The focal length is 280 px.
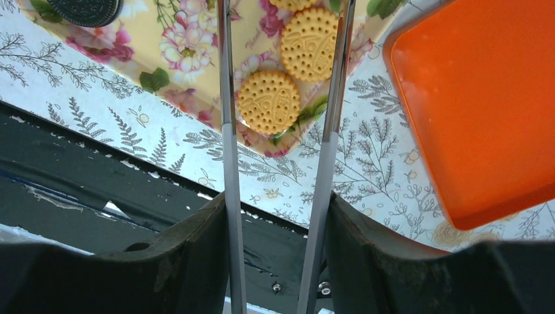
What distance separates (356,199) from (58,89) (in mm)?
269

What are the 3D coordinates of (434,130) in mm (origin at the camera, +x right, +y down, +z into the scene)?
(132, -25, 240)

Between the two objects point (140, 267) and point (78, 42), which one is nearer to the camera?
point (140, 267)

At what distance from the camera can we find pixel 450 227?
11.39 inches

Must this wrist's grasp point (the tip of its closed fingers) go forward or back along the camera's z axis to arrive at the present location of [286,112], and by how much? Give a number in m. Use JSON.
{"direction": "forward", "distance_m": 0.067}

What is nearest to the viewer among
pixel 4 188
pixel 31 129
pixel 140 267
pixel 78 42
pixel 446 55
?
pixel 140 267

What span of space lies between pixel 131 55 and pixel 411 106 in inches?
8.69

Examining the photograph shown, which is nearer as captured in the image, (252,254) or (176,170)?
(176,170)

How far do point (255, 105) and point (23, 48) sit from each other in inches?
6.86

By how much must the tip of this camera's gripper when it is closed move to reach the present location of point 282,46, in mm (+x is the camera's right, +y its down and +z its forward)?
(2, -96, 45)

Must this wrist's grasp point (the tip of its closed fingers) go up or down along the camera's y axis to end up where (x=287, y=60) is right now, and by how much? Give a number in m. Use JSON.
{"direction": "up", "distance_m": 0.088}

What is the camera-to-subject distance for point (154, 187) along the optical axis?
10.26 inches

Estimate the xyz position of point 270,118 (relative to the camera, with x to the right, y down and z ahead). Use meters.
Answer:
(-0.007, -0.032, 0.218)

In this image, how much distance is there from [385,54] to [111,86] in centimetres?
21.0

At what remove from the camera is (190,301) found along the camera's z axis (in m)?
0.072

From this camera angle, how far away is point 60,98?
223 millimetres

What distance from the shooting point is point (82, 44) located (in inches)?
7.54

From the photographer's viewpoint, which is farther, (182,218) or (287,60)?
(182,218)

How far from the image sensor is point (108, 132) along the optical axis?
23.6 centimetres

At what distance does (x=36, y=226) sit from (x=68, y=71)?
0.165m

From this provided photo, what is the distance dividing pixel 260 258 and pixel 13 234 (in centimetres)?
24.8

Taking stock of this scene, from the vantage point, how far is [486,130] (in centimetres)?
24.1

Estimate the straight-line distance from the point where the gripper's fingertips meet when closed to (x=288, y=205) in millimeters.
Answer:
126

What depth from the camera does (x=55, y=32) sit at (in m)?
0.186

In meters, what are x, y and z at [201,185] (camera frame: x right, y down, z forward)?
(-0.073, 0.023, 0.263)

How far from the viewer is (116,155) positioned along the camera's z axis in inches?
9.77

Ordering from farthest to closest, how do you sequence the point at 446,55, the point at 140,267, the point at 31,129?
the point at 31,129, the point at 446,55, the point at 140,267
